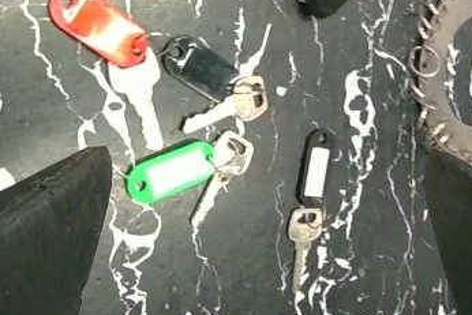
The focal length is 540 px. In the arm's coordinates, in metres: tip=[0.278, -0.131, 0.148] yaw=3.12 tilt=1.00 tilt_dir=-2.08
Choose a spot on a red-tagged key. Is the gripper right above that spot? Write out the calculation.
Red-tagged key: at (82, 11)
Spot straight below the gripper: (109, 125)
Gap right in the picture ≈ -0.014 m
Gap up in the picture ≈ 0.053 m
Picture right, in the arm's axes = (cos(yaw), sin(yaw)) = (cos(3.12), sin(3.12)) = (-1.000, 0.022)
Picture up, in the arm's axes = (-sin(yaw), cos(yaw)) = (-0.022, -1.000)
Move = gap right · picture right + gap up · picture up = -0.014 · (-1.000, 0.022) + 0.053 · (-0.022, -1.000) = (0.013, -0.053) m
Target = tip + move = (0.278, -0.131) + (0.013, -0.053) = (0.291, -0.184) m
Length of the move = √(0.013² + (-0.053)²) = 0.055 m
Lined up (within 0.02 m)? 0.055 ≥ 0.02, so no
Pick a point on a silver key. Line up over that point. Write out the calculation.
Silver key: at (306, 221)
Spot straight below the gripper: (109, 125)
Gap right in the picture ≈ 0.121 m
Gap up in the picture ≈ -0.064 m
Picture right, in the arm's axes = (cos(yaw), sin(yaw)) = (cos(3.12), sin(3.12)) = (-1.000, 0.022)
Picture up, in the arm's axes = (-sin(yaw), cos(yaw)) = (-0.022, -1.000)
Move = gap right · picture right + gap up · picture up = 0.121 · (-1.000, 0.022) + (-0.064) · (-0.022, -1.000) = (-0.120, 0.067) m
Target = tip + move = (0.278, -0.131) + (-0.120, 0.067) = (0.158, -0.064) m
Length of the move = √((-0.120)² + 0.067²) = 0.137 m
Lined up before moving (within 0.02 m)? 0.137 ≥ 0.02, so no
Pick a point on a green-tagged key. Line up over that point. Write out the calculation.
Green-tagged key: at (184, 167)
Spot straight below the gripper: (109, 125)
Gap right in the picture ≈ 0.039 m
Gap up in the picture ≈ -0.023 m
Picture right, in the arm's axes = (cos(yaw), sin(yaw)) = (cos(3.12), sin(3.12)) = (-1.000, 0.022)
Picture up, in the arm's axes = (-sin(yaw), cos(yaw)) = (-0.022, -1.000)
Move = gap right · picture right + gap up · picture up = 0.039 · (-1.000, 0.022) + (-0.023) · (-0.022, -1.000) = (-0.038, 0.024) m
Target = tip + move = (0.278, -0.131) + (-0.038, 0.024) = (0.240, -0.107) m
Length of the move = √((-0.038)² + 0.024²) = 0.045 m
Lined up before moving (within 0.02 m)? 0.045 ≥ 0.02, so no
